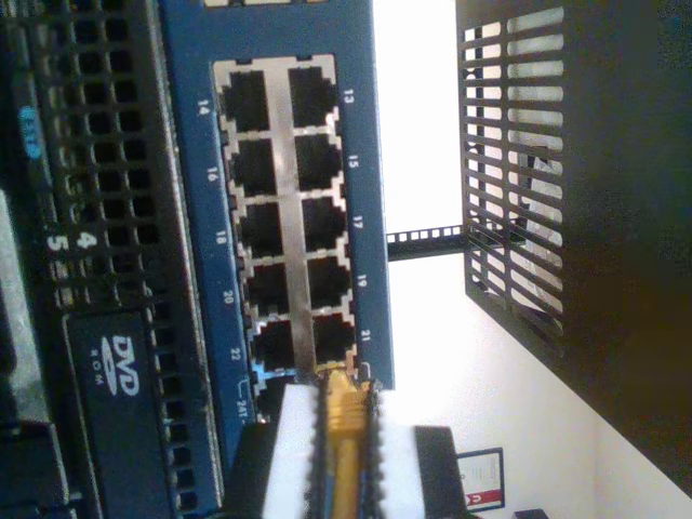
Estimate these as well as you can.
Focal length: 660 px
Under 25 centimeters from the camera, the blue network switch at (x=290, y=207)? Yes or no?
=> Yes.
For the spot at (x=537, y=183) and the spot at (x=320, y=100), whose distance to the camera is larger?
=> The spot at (x=537, y=183) is more distant.
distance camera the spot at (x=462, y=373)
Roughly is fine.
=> 285 centimeters or so.
